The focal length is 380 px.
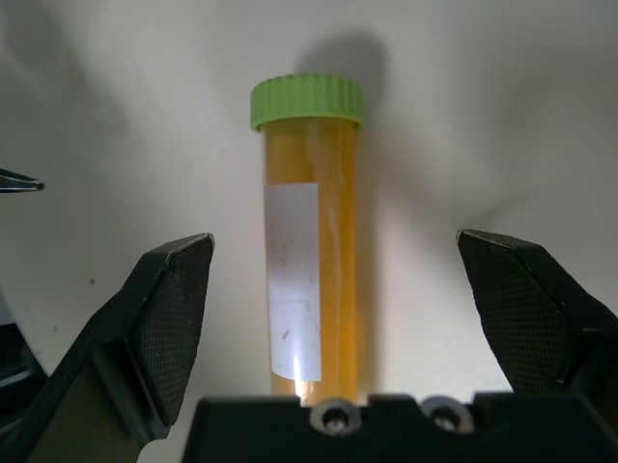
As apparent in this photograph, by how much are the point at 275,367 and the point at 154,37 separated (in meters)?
0.132

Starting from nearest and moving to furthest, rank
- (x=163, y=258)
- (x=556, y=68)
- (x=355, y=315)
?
(x=163, y=258), (x=556, y=68), (x=355, y=315)

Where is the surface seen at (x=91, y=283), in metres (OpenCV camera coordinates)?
(-0.096, 0.023, 0.170)

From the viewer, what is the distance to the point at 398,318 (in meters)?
0.120

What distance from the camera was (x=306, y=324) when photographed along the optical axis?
0.106 meters

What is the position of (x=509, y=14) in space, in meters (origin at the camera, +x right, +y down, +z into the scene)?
(0.055, -0.058, 0.102)

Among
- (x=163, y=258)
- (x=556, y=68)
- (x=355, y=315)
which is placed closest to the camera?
(x=163, y=258)

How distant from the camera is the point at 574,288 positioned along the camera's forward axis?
0.067 metres

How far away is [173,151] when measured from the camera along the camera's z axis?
0.486 feet

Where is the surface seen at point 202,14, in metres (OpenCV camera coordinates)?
(-0.038, -0.080, 0.140)

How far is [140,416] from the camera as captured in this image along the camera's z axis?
0.216ft

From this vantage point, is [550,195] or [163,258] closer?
[163,258]

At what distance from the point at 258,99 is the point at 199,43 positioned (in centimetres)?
5.8

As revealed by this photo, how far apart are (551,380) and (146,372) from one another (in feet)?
0.231

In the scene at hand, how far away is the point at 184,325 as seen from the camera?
81mm

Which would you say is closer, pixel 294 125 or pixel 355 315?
pixel 294 125

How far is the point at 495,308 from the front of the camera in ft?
0.277

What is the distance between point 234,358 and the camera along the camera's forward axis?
0.133 metres

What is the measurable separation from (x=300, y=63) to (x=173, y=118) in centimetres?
5.5

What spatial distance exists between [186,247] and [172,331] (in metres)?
0.021

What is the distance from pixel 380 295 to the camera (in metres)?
0.121

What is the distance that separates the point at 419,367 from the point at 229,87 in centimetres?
11.4

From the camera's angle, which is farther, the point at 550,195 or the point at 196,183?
the point at 196,183
